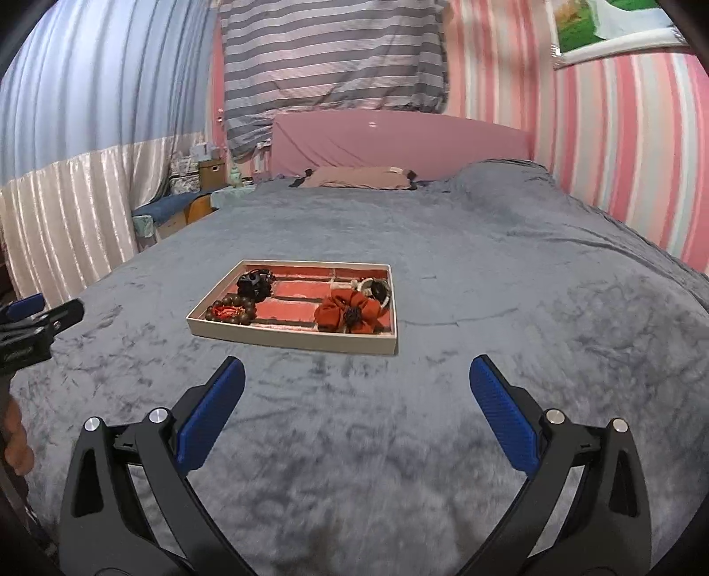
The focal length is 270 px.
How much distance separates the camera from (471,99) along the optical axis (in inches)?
63.31

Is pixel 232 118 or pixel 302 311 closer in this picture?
pixel 302 311

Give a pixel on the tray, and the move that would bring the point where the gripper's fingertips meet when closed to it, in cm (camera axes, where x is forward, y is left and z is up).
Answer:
(287,338), offset (24.0, 9.4, -4.3)

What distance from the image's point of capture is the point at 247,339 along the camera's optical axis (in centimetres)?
37.7

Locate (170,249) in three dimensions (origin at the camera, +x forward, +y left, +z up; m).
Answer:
(0.721, 0.579, 0.101)

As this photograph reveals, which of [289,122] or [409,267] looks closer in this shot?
[409,267]

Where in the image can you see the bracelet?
[230,310]

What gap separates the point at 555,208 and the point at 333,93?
168.0cm

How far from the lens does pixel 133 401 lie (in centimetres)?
25.5

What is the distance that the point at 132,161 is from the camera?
4.354ft

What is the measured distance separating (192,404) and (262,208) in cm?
115.4

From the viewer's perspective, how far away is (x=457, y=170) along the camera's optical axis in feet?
5.72

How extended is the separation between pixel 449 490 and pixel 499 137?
2154mm

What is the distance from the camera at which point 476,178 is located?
143.4 centimetres

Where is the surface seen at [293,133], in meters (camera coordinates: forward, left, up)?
(1.829, 0.462, 1.124)

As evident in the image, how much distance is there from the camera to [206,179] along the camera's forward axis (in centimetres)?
193.7

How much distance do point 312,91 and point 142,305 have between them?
191.6 centimetres

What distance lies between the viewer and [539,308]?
44.0cm

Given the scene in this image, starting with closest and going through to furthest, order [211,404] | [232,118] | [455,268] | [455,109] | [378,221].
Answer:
[211,404] < [455,268] < [378,221] < [455,109] < [232,118]
